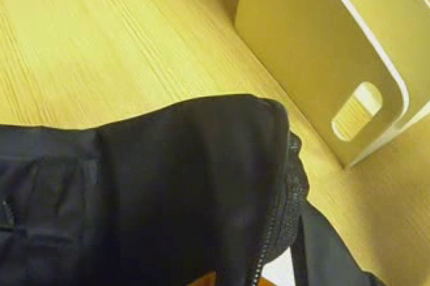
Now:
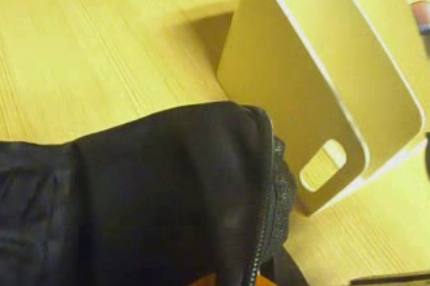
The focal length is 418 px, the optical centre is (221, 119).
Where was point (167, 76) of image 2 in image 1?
[183, 31]
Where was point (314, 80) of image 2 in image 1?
[341, 21]
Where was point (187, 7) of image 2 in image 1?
out of view
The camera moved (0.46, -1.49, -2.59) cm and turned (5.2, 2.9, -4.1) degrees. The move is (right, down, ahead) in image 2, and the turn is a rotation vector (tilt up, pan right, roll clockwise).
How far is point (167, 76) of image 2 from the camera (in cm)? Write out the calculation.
Match in image 1: (183, 31)
Lens distortion: too large to triangulate
Estimated depth ≈ 49.3 cm
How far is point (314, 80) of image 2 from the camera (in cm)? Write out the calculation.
Match in image 1: (341, 21)
Lens distortion: too large to triangulate
Estimated depth ≈ 34.6 cm
